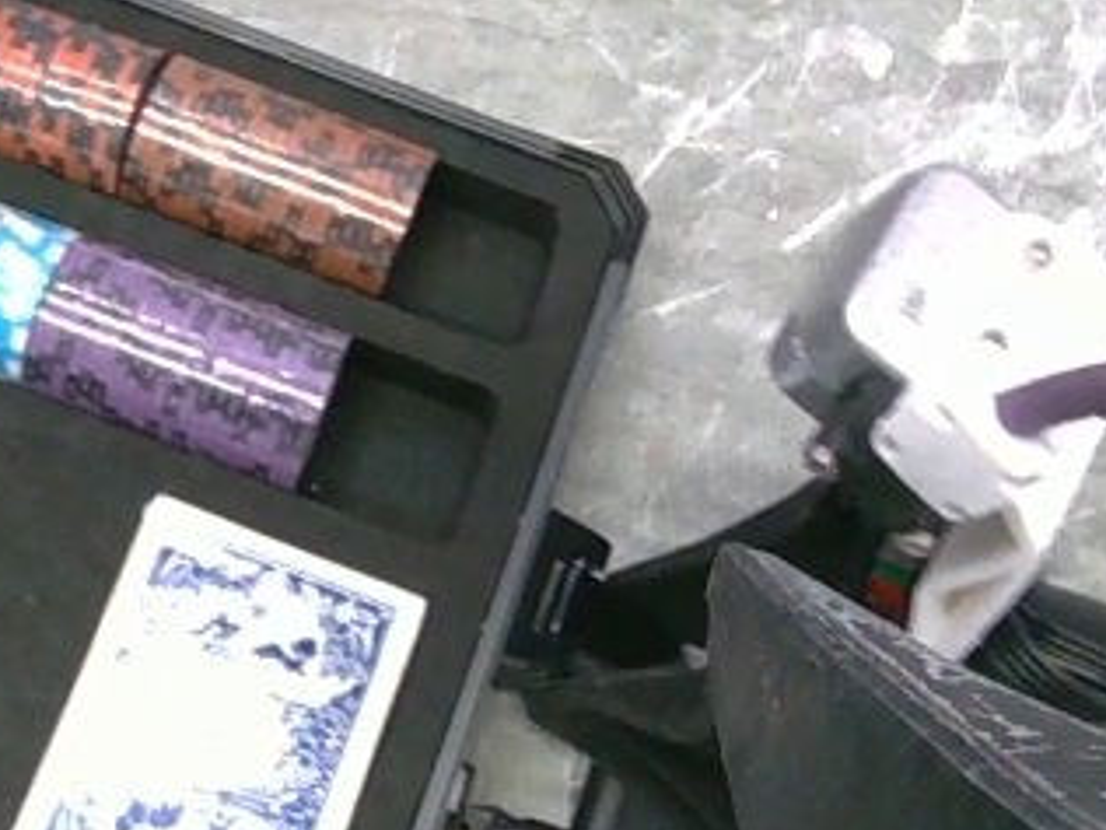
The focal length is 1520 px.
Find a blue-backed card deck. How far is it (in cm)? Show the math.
Position in the image: (180, 828)
Endpoints: (72, 690), (355, 803)
Size in the image = √((355 − 72)² + (803 − 690)²) = 305 px
Physical size ≈ 6.6 cm
Depth = focal length × physical size / size in the image = 1520 × 6.6 / 305 = 32.9 cm
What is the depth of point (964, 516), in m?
0.228
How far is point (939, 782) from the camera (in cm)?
9.2
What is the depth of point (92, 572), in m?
0.337
